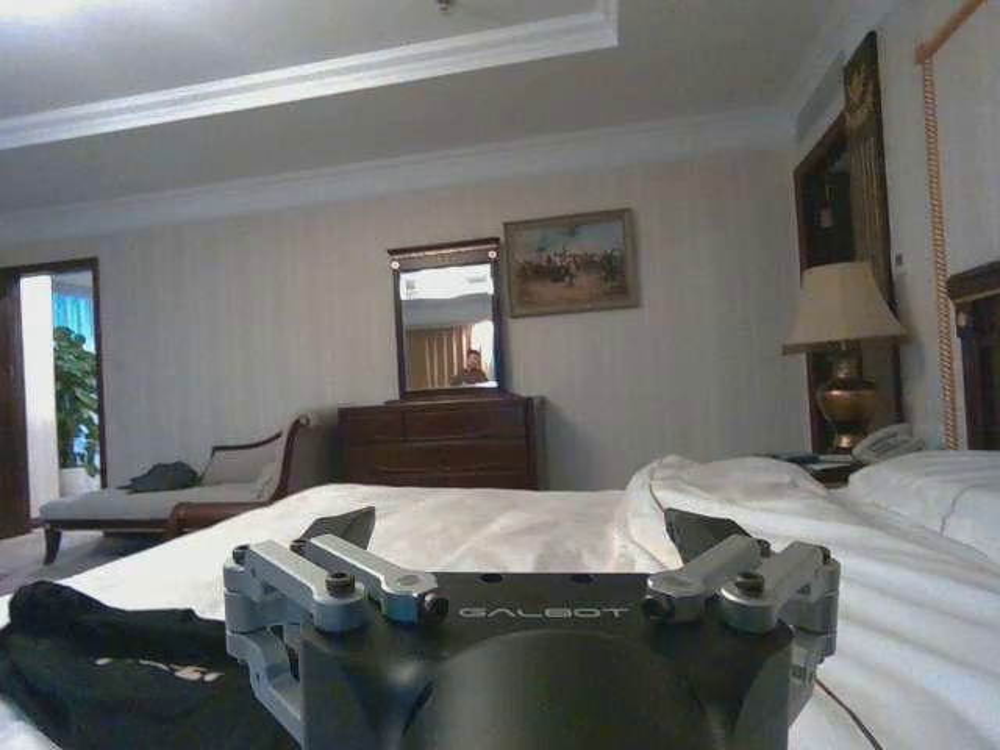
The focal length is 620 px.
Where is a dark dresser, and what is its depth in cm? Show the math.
Location: (480, 441)
Endpoints: (342, 441), (539, 441)
Span in pixels = 539 - 342 = 197 px
Real span ≈ 114.3 cm
Distance = focal length · real span / span in pixels = 620 · 114.3 / 197 = 359.7 cm
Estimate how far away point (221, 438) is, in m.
4.26
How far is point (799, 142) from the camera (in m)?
3.41
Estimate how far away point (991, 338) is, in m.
1.69
